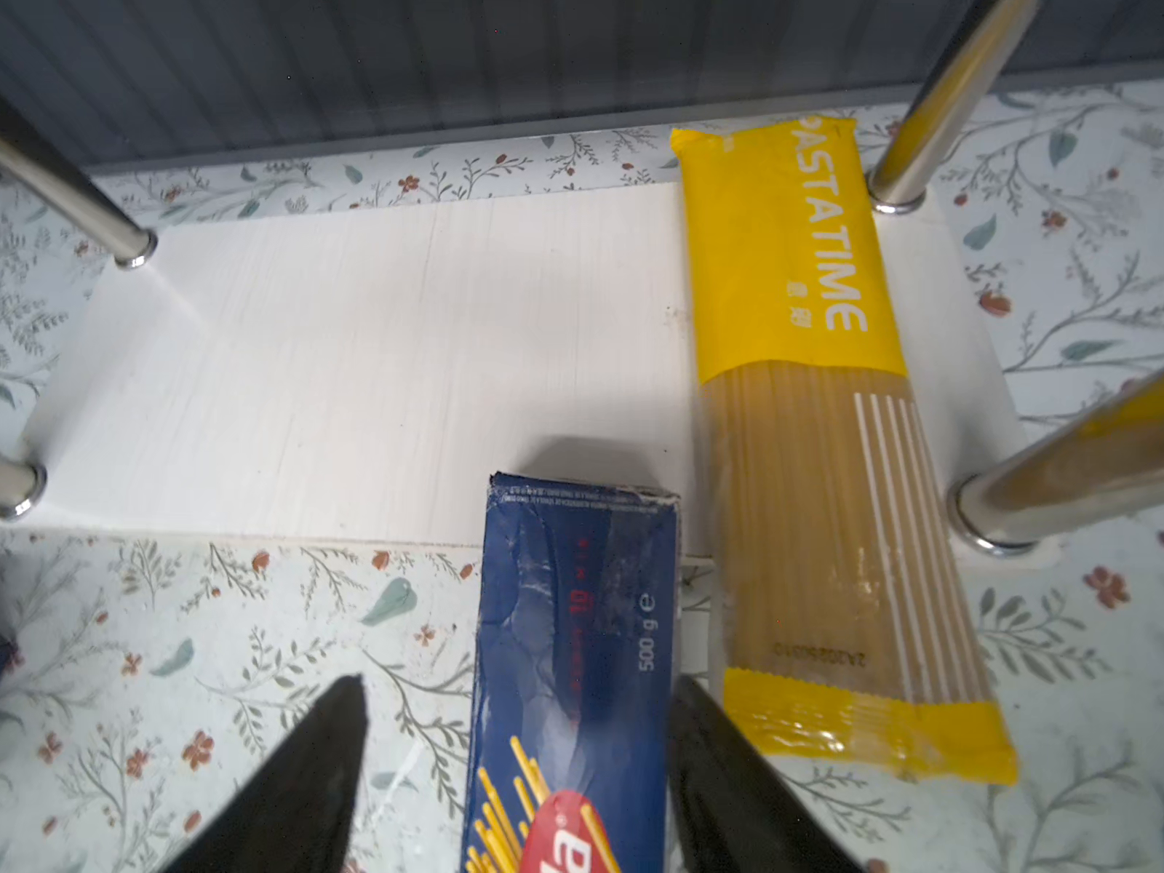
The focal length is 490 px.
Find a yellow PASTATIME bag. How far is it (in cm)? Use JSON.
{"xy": [855, 662], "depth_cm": 15.0}
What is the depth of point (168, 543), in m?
0.31
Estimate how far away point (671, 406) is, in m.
0.22
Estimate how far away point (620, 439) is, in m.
0.22
